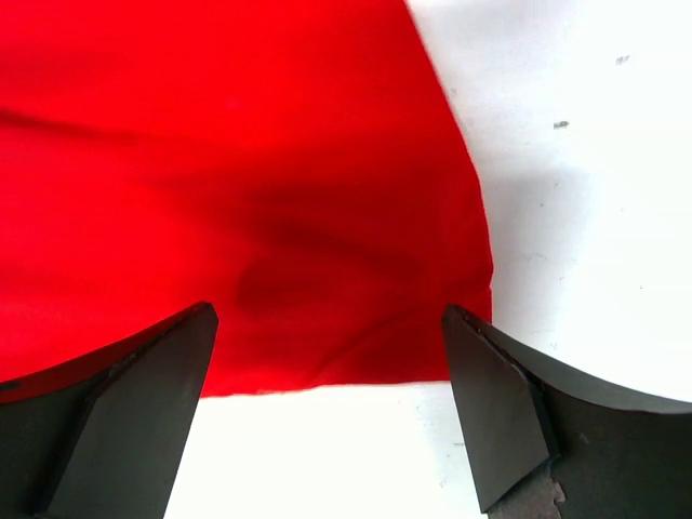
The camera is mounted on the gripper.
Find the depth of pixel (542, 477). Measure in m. 0.076 m
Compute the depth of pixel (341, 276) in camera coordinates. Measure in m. 0.156 m
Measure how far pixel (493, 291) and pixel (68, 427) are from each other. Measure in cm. 14.2 cm
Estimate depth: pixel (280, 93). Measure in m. 0.128 m
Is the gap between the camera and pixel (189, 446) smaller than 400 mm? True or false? True
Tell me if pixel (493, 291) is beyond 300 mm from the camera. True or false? False
